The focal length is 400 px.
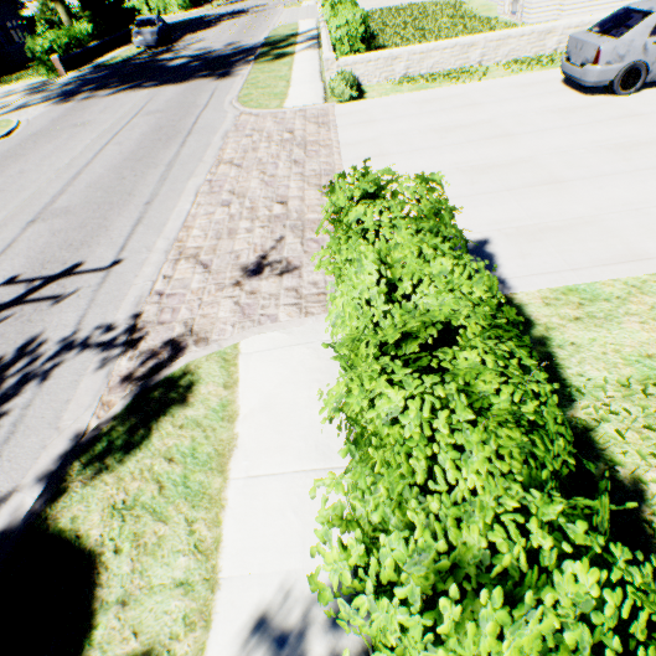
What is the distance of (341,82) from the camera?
40.5ft

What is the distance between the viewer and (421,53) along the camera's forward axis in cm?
1338

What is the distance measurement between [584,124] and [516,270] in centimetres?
583

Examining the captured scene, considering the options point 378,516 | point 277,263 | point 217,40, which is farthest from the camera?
point 217,40

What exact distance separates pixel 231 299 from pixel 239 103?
36.5 ft

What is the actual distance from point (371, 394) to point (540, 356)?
3094 millimetres

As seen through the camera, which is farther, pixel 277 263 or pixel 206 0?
pixel 206 0

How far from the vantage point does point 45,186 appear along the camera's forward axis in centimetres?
1101

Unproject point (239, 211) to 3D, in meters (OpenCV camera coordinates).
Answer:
(-1.69, -2.25, 7.97)

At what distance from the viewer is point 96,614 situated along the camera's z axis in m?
3.03

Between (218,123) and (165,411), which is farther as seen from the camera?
(218,123)

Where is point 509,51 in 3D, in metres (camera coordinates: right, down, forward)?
(6.04, -9.13, 13.35)

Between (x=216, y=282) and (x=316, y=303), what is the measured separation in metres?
1.78

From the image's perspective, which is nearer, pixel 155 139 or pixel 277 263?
pixel 277 263

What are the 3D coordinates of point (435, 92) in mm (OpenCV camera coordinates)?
(3269, -7019, 12105)

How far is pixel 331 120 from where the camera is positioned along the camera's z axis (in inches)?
456

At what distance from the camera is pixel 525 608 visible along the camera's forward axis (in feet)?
4.01

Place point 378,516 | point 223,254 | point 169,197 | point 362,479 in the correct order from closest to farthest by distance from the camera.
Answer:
point 378,516 < point 362,479 < point 223,254 < point 169,197

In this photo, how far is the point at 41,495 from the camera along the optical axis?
12.8 feet

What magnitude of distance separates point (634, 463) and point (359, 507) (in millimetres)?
2955

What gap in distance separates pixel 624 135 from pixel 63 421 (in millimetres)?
10866

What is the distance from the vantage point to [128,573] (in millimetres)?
3217

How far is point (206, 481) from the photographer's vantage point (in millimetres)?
3712
